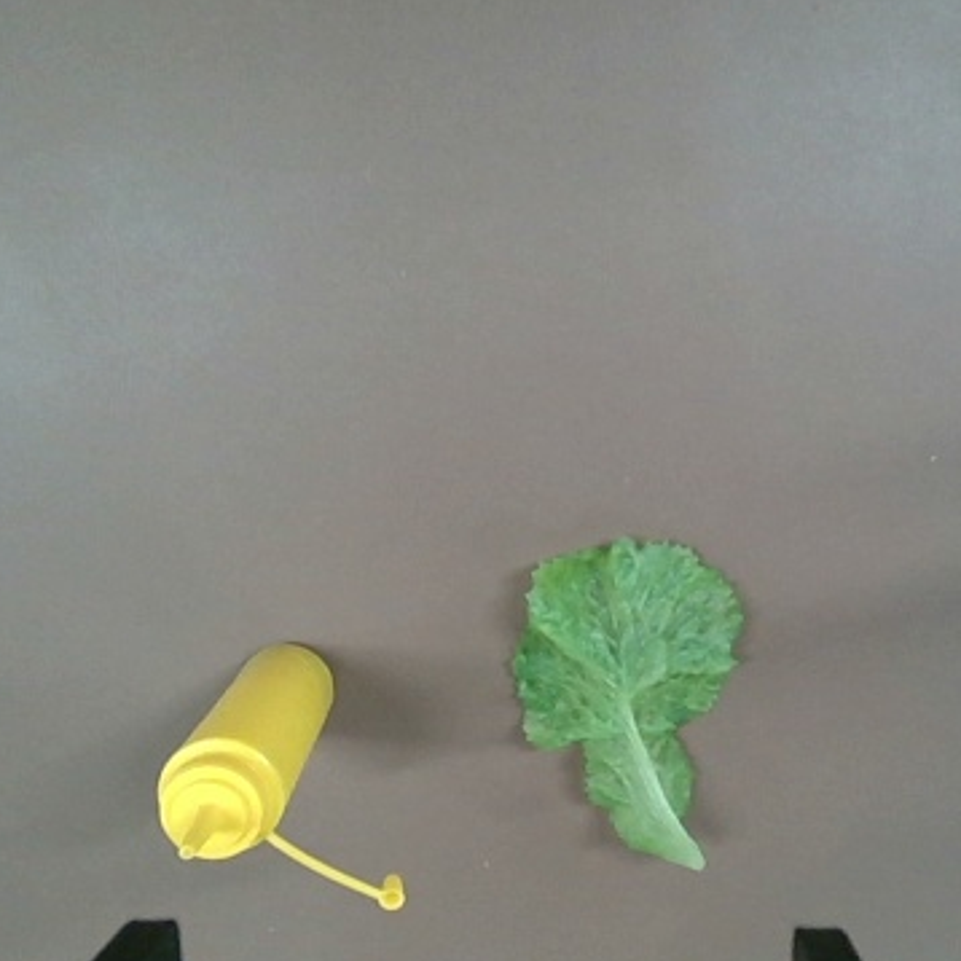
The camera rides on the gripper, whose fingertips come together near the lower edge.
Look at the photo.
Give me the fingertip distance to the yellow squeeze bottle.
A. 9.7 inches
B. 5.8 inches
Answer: A.
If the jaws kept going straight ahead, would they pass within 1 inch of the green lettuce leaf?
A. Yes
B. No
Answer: B.
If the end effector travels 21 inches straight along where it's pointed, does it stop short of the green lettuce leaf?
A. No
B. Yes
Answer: A.
